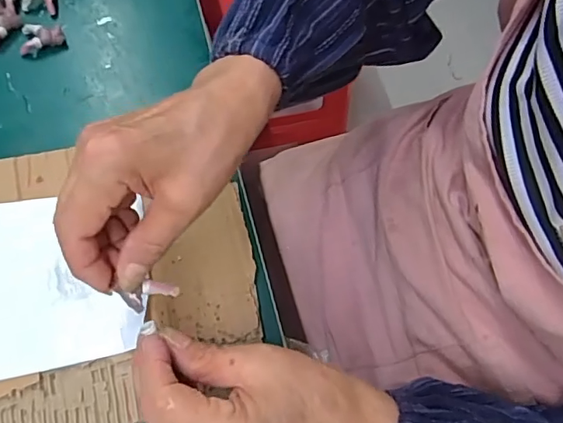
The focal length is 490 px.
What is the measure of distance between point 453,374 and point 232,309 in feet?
0.55

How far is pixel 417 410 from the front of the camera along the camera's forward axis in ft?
0.90

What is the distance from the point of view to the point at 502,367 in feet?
1.13

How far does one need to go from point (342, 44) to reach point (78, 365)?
26.8cm

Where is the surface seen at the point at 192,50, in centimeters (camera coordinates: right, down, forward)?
(-7.9, -14.2, 42.8)

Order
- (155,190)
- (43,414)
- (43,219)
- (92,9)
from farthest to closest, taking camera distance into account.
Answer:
(92,9) → (43,219) → (43,414) → (155,190)

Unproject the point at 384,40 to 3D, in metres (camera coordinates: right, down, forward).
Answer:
(0.083, -0.138, 0.391)

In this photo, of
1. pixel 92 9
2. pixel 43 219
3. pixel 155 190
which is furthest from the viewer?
pixel 92 9

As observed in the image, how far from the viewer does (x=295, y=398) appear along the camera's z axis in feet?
0.82

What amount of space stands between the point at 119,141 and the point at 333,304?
288 mm

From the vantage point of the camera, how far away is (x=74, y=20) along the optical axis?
1.413 feet

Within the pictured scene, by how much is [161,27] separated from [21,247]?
8.70 inches

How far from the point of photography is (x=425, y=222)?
1.249ft

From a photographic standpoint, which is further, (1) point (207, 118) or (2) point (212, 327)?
(2) point (212, 327)

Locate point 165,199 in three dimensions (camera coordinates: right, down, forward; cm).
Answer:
(-5.9, -0.6, 25.2)

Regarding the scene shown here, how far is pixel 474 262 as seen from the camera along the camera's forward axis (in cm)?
34.6

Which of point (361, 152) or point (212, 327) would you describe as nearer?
point (212, 327)

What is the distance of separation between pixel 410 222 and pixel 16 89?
13.33 inches

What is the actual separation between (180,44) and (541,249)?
1.074ft

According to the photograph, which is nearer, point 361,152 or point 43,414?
point 43,414

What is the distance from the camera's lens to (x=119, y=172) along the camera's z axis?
9.23 inches

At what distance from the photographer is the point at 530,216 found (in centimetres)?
26.1

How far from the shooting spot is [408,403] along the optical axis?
278 millimetres
